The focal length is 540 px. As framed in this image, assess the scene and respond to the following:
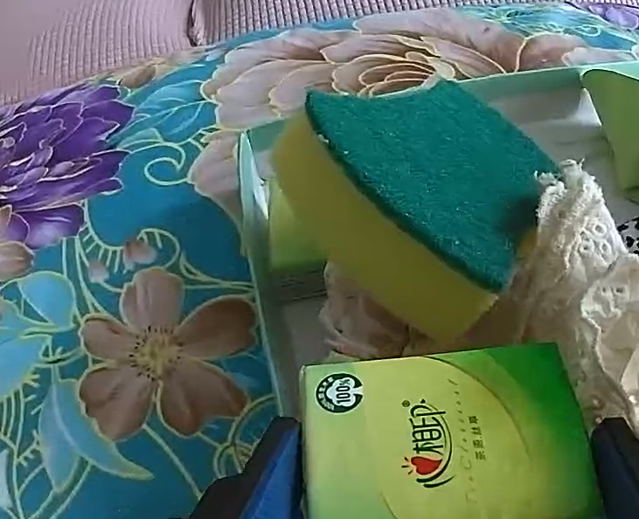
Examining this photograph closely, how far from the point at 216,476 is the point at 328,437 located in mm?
72

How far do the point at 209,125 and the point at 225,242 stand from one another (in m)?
0.083

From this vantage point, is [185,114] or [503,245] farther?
[185,114]

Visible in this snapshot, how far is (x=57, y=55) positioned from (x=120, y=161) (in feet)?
0.678

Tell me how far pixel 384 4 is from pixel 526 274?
331 mm

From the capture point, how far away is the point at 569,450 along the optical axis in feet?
0.325

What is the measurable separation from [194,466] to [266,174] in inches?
4.57

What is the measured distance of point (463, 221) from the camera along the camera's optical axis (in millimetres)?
132

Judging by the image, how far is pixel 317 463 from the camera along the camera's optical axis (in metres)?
0.108

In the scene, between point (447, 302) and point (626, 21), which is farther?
point (626, 21)

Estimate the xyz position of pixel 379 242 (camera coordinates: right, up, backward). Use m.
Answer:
(0.015, 0.004, -0.132)

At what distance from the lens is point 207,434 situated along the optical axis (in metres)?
0.174

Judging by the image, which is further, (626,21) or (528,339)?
(626,21)

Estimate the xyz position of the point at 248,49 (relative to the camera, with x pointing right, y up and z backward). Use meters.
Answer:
(-0.050, 0.133, -0.326)

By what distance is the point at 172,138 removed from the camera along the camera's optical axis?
0.273 metres

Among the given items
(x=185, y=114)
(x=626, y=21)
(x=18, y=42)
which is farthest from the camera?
(x=18, y=42)

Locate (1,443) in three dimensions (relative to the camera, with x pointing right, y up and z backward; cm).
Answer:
(-13.1, -6.8, -17.8)

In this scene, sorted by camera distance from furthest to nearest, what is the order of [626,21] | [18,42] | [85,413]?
1. [18,42]
2. [626,21]
3. [85,413]

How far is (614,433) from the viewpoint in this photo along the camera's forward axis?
0.294 ft

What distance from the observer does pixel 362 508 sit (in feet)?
0.330

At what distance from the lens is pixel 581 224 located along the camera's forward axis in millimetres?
125

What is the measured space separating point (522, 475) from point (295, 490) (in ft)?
0.157

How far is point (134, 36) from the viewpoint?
40.8 centimetres
